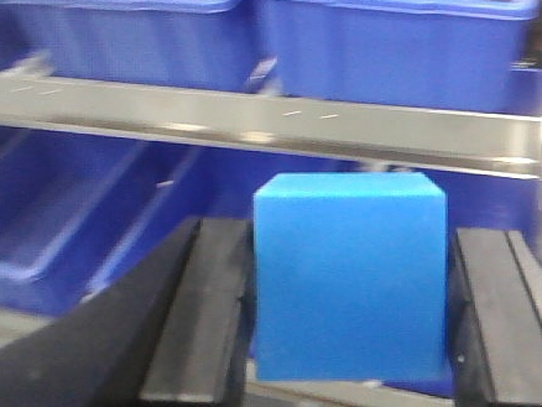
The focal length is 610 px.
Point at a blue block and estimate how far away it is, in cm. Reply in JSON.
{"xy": [349, 288], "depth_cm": 11.1}
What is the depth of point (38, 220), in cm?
130.0
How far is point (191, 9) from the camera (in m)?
0.767
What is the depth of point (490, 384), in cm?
7.9
